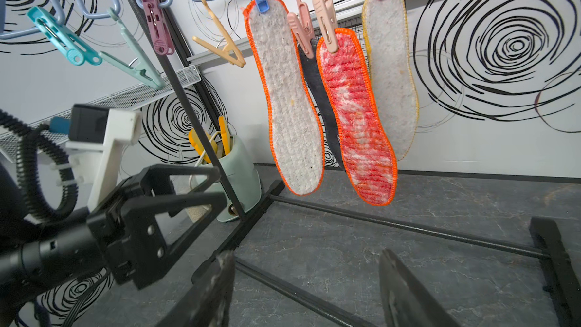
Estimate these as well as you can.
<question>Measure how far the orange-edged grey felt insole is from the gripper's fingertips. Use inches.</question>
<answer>8.0 inches</answer>
